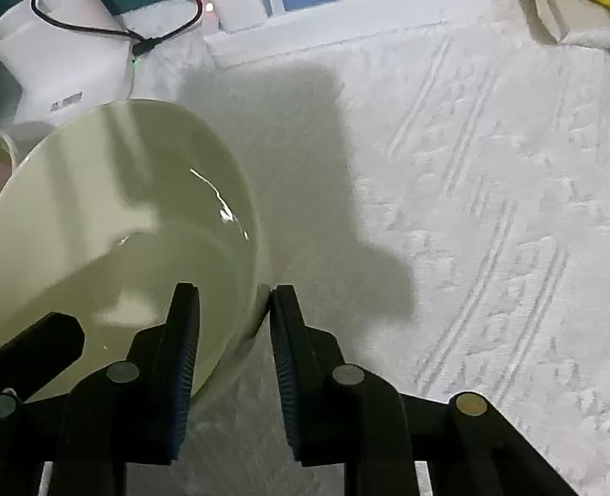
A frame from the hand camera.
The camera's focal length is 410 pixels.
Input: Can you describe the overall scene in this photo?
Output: A black two-fingered gripper reaches in from the bottom of the view, with its fingers on either side of the rim of a glossy pale green bowl. The surface is covered with a white, embossed cloth, and shadows fall across it. A white object with a black cable sits in the top left corner.
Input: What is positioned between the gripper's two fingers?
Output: The rim of a pale green bowl is between the fingers.
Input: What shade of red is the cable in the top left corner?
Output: The cable there isn't red; it is black.
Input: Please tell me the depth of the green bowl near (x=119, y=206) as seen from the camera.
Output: I'd estimate 171 millimeters.
